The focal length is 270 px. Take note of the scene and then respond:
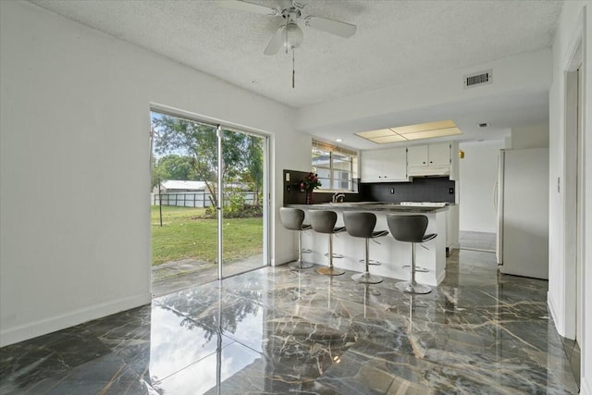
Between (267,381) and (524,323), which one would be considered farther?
(524,323)

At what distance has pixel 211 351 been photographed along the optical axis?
6.48ft

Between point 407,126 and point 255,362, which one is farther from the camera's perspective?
point 407,126

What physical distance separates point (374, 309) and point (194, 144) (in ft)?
9.24

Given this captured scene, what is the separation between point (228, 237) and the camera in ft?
12.7

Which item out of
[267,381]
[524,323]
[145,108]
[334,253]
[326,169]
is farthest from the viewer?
[326,169]

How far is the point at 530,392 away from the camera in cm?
152

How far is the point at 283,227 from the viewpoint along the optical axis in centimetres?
456

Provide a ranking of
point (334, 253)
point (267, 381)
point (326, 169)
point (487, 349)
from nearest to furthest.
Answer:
point (267, 381) < point (487, 349) < point (334, 253) < point (326, 169)

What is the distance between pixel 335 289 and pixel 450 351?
4.87 ft

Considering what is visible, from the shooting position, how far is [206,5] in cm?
217

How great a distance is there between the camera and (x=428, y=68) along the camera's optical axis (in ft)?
10.6

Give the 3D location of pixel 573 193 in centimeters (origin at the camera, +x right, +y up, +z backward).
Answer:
(213, 3, -210)

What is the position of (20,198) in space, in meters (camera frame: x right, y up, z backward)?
(-2.14, -0.01, -2.13)

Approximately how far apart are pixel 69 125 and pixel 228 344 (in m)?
2.28

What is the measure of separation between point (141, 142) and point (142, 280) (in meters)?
1.44

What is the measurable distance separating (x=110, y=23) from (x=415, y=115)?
3625 millimetres

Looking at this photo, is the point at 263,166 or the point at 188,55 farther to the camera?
the point at 263,166

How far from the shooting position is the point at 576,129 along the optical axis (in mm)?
2082

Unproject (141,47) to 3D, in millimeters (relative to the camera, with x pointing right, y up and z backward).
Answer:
(-1588, 1535, -2809)

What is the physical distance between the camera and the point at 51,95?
89.7 inches

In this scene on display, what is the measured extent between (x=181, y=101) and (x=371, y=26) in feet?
7.07

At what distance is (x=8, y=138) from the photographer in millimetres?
2078
